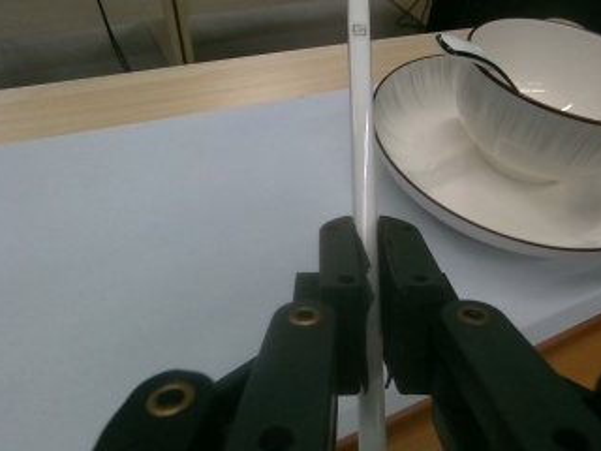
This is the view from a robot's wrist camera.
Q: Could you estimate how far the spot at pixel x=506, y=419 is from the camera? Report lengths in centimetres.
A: 4.7 centimetres
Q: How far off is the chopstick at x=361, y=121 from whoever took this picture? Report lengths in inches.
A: 3.9 inches
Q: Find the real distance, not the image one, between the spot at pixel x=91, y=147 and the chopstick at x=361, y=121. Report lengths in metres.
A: 0.213 metres
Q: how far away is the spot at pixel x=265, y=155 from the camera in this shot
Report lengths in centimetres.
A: 25.9 centimetres
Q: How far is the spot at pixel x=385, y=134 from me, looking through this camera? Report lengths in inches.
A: 10.0 inches
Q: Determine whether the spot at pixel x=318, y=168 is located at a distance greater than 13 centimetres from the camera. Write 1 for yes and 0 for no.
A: 1
